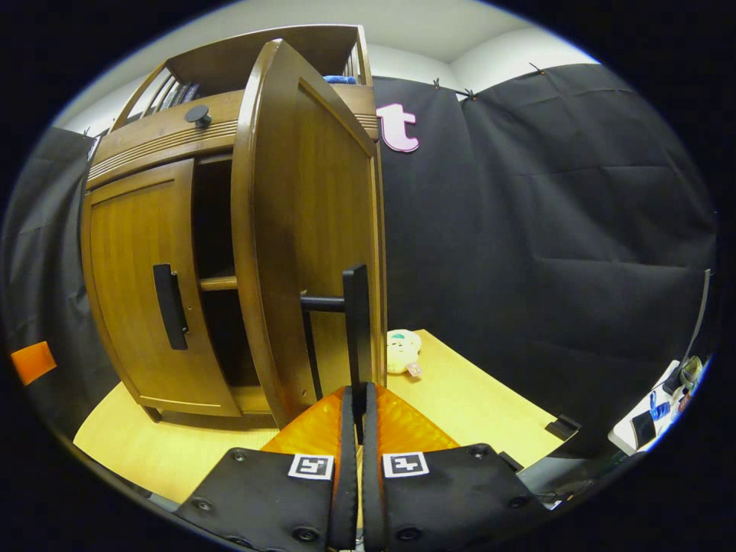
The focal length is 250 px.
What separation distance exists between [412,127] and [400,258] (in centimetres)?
72.0

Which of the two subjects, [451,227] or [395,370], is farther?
[451,227]

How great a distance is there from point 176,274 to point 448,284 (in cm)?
105.3

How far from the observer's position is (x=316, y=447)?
0.068 meters

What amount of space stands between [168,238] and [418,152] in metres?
1.049

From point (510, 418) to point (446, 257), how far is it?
0.819 meters

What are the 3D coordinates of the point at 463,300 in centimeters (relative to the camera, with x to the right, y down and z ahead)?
(46.6, 13.1, 112.3)

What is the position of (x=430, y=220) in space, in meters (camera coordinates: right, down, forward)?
(0.278, -0.280, 1.036)

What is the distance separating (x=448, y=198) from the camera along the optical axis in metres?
1.035

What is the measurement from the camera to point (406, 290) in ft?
3.530

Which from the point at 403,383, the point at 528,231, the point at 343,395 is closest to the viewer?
the point at 343,395

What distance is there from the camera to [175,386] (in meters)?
0.294

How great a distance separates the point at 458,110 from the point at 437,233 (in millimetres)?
838

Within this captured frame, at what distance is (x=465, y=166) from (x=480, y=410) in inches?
44.94

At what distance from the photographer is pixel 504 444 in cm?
33.2

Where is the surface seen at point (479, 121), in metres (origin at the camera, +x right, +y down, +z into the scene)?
(0.598, -0.923, 0.944)

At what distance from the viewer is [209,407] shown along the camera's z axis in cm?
32.2

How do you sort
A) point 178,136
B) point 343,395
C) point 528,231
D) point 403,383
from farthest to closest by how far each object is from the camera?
point 528,231
point 403,383
point 178,136
point 343,395

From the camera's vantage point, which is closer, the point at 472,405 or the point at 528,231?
the point at 472,405

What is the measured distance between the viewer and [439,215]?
3.415ft

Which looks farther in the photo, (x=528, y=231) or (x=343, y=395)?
(x=528, y=231)

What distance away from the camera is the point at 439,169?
1.005 meters

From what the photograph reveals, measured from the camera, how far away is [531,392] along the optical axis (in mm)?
779
